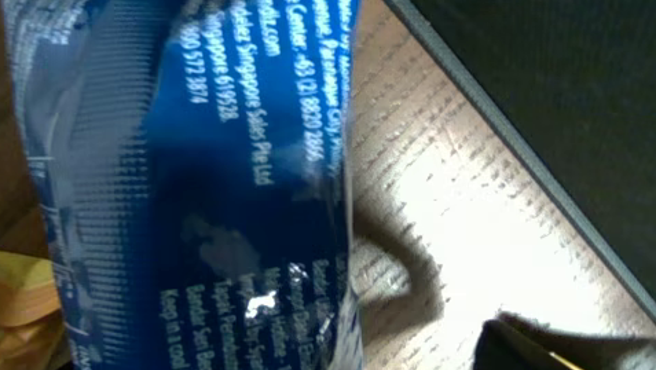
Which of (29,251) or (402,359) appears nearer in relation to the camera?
(29,251)

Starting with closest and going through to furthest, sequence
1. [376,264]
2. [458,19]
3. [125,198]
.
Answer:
[125,198] → [458,19] → [376,264]

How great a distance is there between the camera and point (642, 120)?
0.201ft

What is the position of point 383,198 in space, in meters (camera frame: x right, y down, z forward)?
(0.012, 0.003, 0.097)

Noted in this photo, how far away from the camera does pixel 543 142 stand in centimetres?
9.1

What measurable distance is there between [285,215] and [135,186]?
0.056ft

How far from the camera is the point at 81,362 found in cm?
5.5

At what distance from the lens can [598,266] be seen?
0.111 metres

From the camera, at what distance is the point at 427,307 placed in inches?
4.15

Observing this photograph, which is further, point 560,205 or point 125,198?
point 560,205

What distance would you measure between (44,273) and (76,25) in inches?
2.14

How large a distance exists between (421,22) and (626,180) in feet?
0.153

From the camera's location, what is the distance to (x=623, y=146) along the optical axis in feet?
0.230

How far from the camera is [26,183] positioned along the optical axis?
84mm

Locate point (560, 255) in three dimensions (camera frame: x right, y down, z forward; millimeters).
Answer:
(56, 17, 109)

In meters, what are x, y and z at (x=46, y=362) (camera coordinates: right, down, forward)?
(-0.050, 0.031, 0.077)

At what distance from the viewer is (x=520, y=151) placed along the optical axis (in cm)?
9.9

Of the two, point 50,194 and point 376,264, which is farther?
point 376,264

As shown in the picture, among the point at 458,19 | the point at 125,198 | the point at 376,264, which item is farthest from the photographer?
the point at 376,264

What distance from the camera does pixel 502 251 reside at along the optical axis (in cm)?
10.5

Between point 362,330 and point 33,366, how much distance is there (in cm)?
6.5

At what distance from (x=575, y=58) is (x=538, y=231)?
5.5cm
